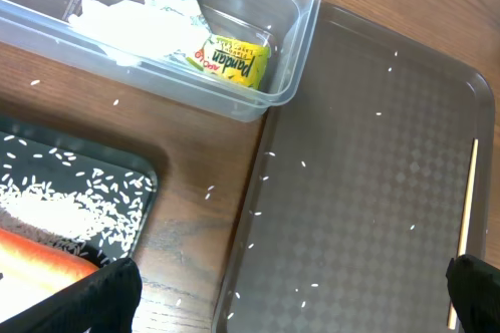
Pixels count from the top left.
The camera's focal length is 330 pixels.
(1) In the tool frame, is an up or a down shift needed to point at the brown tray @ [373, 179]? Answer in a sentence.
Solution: In the gripper's own frame, pointing straight at the brown tray @ [373, 179] requires the gripper to move down.
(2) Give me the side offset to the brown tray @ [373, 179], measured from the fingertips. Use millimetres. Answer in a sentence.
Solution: I need to move sideways to line up with the brown tray @ [373, 179], and the move is 91 mm to the right.
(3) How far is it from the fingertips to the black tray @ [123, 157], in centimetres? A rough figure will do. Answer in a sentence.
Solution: Right now, the black tray @ [123, 157] is 26 cm from the gripper tips.
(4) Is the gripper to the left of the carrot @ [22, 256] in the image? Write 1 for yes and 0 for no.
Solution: 0
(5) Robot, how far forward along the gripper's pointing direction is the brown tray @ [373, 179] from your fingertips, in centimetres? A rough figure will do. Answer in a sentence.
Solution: The axial distance from the jaws to the brown tray @ [373, 179] is 26 cm.
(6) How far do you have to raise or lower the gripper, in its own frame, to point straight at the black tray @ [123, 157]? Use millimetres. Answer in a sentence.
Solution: For the arm to point straight at the black tray @ [123, 157], its up/down shift in the tool frame is 60 mm down.
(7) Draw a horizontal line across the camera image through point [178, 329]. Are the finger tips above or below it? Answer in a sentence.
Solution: The finger tips appear above point [178, 329] in the camera image.
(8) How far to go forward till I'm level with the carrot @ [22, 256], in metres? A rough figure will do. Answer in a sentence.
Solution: Looking down the gripper's axis, the fingertips are behind the carrot @ [22, 256] by 0.12 m.
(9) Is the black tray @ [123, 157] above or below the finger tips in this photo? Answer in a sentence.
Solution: The black tray @ [123, 157] appears above the finger tips in the photo.
